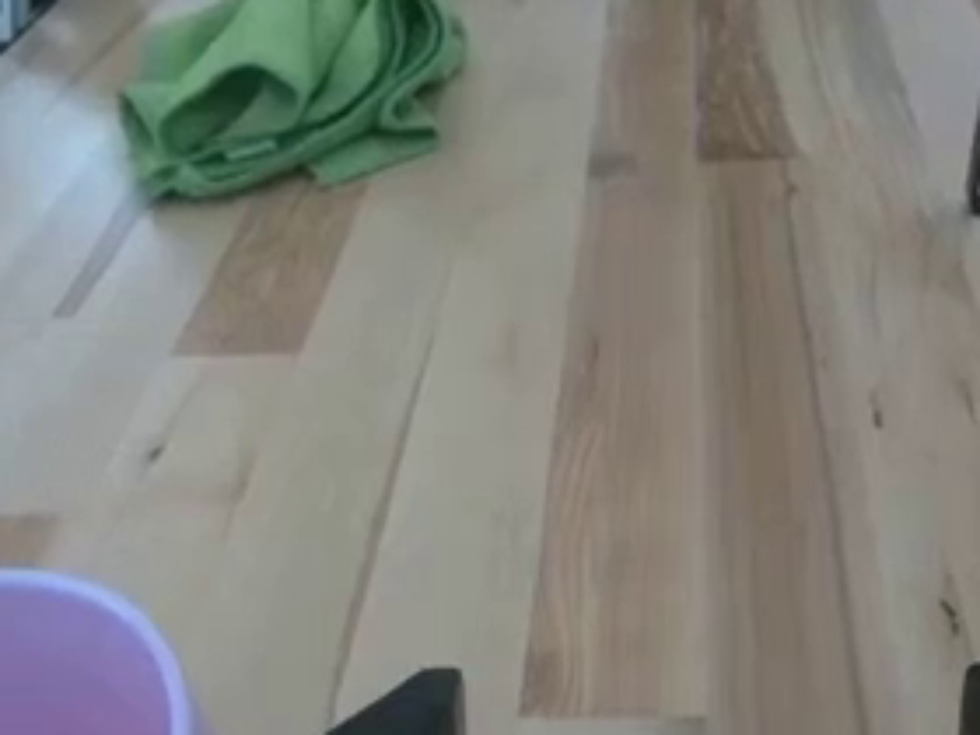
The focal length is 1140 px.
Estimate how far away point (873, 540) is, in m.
0.298
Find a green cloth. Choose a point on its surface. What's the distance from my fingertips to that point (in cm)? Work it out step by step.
Where the fingertips would meet: at (714, 706), depth: about 10.9 cm
Green cloth: at (288, 71), depth: about 44.4 cm
Ahead = object depth - fingertip depth = 44.4 - 10.9 = 33.5 cm
Right of the fingertips: about -13.4 cm
Down from the fingertips: about -19.2 cm
Total distance = sqrt(ahead^2 + right^2 + down^2) = sqrt(33.5^2 + (-13.4)^2 + (-19.2)^2) = 40.9 cm
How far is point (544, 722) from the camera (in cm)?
26.5
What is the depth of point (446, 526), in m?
0.313
